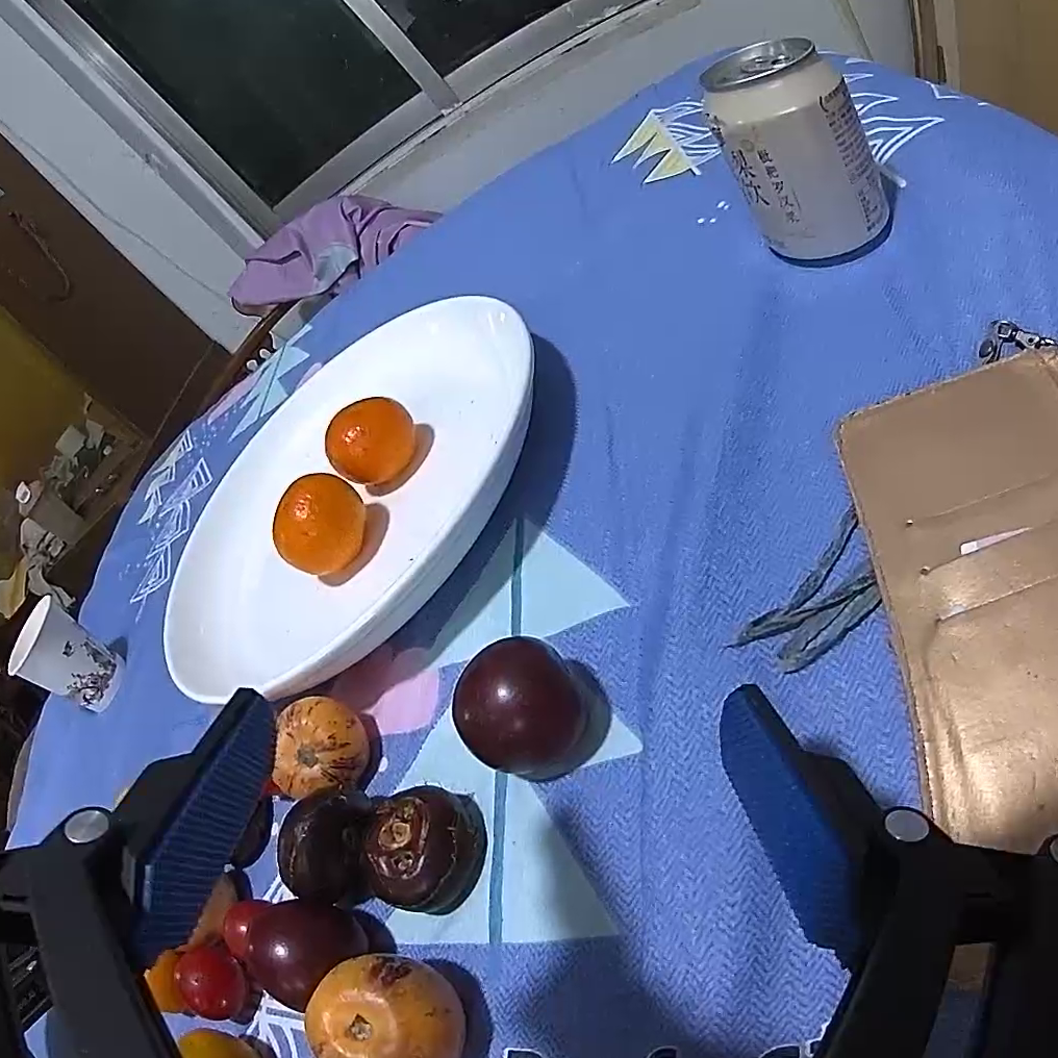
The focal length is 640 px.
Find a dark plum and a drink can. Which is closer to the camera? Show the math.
Dark plum: at (521, 706), depth: about 16.8 cm
Drink can: at (800, 147), depth: about 19.7 cm
Compare the depths: 16.8 < 19.7
Closer: dark plum
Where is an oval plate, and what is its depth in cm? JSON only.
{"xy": [487, 355], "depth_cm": 32.3}
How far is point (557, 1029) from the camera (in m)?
0.130
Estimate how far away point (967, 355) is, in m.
0.168
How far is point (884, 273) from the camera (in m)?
0.215
